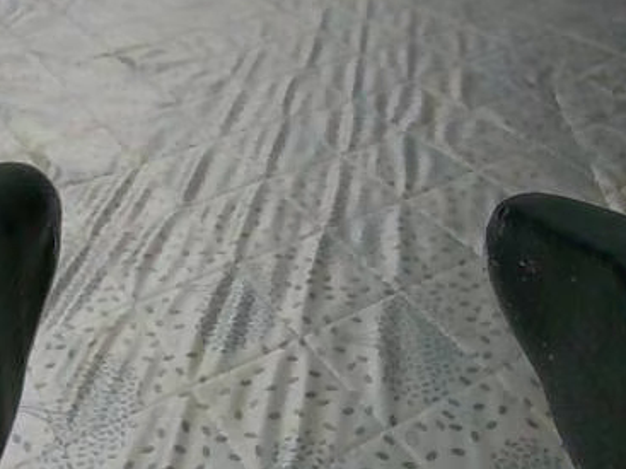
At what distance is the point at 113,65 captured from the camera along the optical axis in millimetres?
888

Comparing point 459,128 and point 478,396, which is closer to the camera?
point 478,396

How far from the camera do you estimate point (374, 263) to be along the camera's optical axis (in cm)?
61.0

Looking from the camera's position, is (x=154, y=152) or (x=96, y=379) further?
(x=154, y=152)

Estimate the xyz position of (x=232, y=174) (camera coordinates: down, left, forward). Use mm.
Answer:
(-61, 83, 701)

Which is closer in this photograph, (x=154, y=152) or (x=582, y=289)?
(x=582, y=289)

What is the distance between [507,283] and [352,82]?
78.3cm

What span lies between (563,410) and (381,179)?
62.2 centimetres

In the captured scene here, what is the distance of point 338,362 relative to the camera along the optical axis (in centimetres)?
52.7

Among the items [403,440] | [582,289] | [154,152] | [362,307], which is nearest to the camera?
[582,289]

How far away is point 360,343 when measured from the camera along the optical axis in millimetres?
543

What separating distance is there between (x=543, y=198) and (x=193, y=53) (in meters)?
0.876

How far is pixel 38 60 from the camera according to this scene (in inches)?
35.51

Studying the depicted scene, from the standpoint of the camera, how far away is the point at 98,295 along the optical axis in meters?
0.566

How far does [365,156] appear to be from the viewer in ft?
2.419

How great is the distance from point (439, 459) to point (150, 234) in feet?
1.021

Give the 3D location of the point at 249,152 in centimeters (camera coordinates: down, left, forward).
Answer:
(-8.8, 6.8, 73.6)

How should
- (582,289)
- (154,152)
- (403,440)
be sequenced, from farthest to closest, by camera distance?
(154,152), (403,440), (582,289)

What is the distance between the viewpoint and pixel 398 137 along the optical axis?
76.9 cm

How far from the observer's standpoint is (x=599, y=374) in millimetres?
81

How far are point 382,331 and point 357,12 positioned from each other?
0.629m

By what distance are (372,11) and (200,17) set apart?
0.261m

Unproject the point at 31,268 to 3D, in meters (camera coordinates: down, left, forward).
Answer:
(0.005, 0.037, 0.089)
